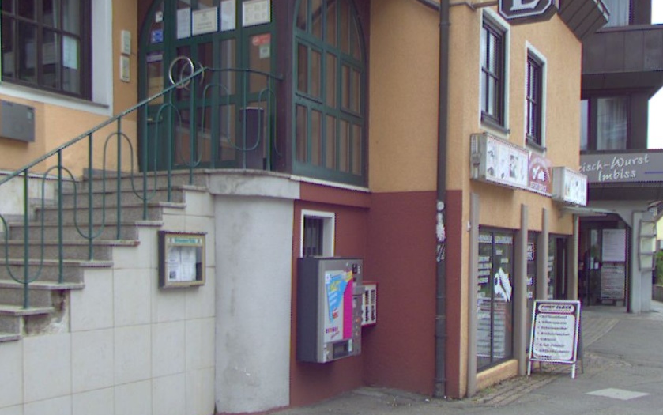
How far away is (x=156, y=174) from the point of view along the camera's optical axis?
743 centimetres

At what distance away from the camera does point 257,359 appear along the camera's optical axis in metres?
7.30

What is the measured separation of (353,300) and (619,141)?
1422 cm

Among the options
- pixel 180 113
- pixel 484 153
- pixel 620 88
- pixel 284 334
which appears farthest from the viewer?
pixel 620 88

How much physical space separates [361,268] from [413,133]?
5.31 feet

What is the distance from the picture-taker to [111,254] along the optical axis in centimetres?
606

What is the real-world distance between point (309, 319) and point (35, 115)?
3.28 metres

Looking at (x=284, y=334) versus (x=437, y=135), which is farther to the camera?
(x=437, y=135)

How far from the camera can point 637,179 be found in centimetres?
1967

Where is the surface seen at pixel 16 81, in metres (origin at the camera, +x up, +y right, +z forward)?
(1.14, -2.95, 7.20)

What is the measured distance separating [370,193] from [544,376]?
11.6ft

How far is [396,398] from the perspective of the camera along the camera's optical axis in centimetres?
856

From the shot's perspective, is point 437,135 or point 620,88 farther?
point 620,88

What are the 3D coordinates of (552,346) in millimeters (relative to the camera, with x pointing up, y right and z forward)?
(-1891, 3091, 11269)

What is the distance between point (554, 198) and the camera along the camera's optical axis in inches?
504

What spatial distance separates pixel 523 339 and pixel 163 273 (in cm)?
622

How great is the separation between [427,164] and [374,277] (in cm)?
140

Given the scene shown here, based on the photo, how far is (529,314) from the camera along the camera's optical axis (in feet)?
39.5

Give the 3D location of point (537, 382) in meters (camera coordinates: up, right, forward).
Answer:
(-2.15, 2.61, 10.15)

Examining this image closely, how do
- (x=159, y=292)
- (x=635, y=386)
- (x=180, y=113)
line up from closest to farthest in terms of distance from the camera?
(x=159, y=292) < (x=180, y=113) < (x=635, y=386)

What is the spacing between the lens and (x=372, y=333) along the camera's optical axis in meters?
9.44

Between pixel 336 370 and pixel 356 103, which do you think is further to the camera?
pixel 356 103

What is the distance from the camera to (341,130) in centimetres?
977
